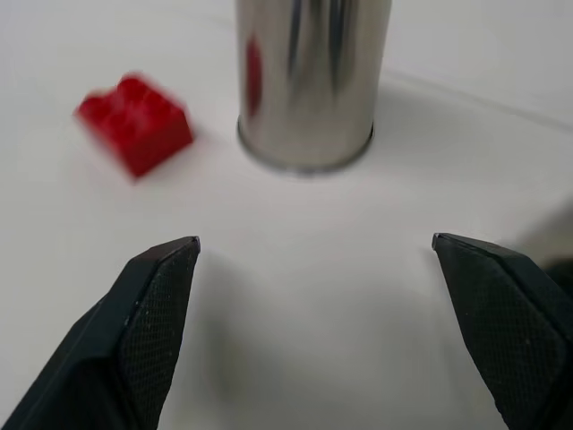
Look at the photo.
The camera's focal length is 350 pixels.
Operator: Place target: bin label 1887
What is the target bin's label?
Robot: The target bin's label is 1887.
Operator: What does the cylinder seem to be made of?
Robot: It seems to be made of shiny metal.
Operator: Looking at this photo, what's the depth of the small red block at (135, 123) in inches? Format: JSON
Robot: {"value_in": 5.7}
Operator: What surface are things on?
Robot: They are on a plain white surface.
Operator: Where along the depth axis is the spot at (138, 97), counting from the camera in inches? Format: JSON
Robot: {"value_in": 6.0}
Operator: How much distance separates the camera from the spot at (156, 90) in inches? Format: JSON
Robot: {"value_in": 6.1}
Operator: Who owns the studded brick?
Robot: I can't tell from the photo who owns it.
